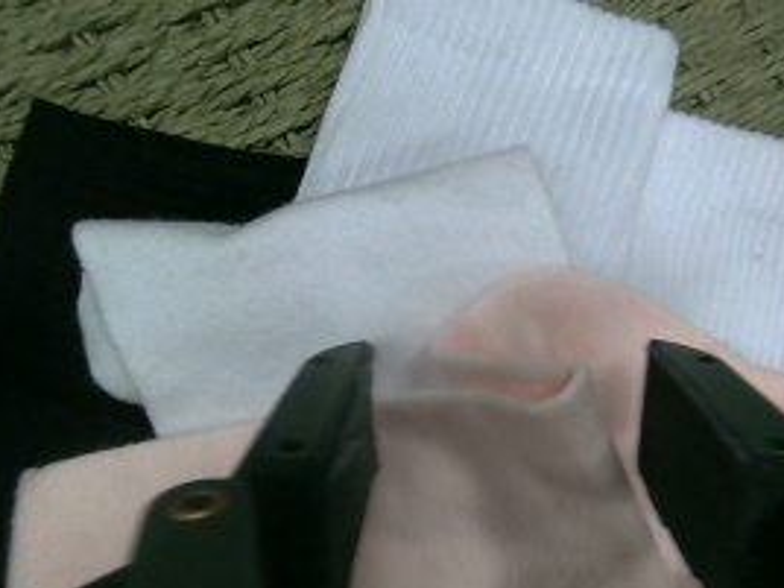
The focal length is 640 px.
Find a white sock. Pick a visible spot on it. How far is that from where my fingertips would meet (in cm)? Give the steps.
Where the fingertips would meet: at (502, 393), depth ≈ 11.4 cm
White sock: at (217, 302), depth ≈ 11.2 cm
Ahead = object depth - fingertip depth = 11.2 - 11.4 = -0.2 cm
Right of the fingertips ≈ -5.0 cm
Down from the fingertips ≈ -1.6 cm
Total distance = √(ahead² + right² + down²) = √((-0.2)² + (-5.0)² + (-1.6)²) = 5.3 cm
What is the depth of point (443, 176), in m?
0.119
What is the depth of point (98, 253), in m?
0.110
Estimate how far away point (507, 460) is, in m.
0.089
